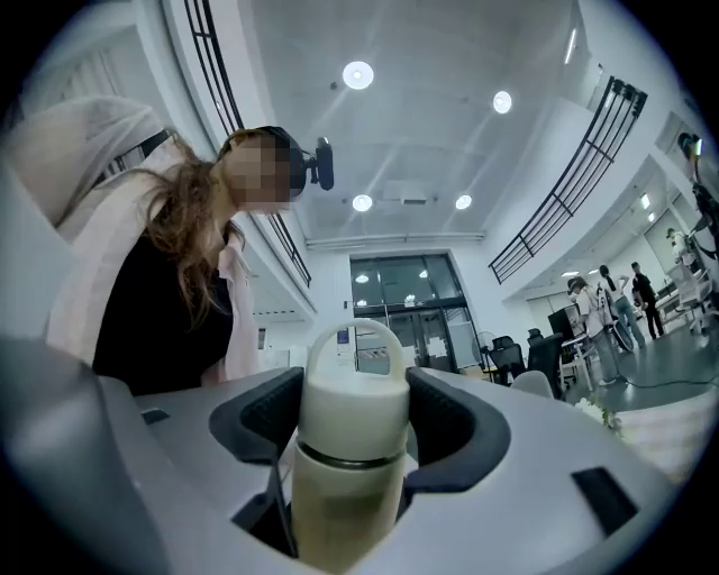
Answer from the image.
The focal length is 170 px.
the spot at pixel (325, 209) depth from viewpoint: 16.3 feet
the spot at pixel (373, 219) range from camera: 17.5 feet
the spot at pixel (391, 199) distance from viewpoint: 15.5 feet
the spot at pixel (355, 245) distance from lens: 18.4 feet
Distance (the spot at pixel (325, 209), the spot at pixel (483, 252)): 19.0 feet
the spot at pixel (479, 173) camera distance: 12.4 feet
the spot at pixel (483, 252) camera distance: 17.6 feet
the spot at pixel (380, 206) distance from lens: 16.1 feet
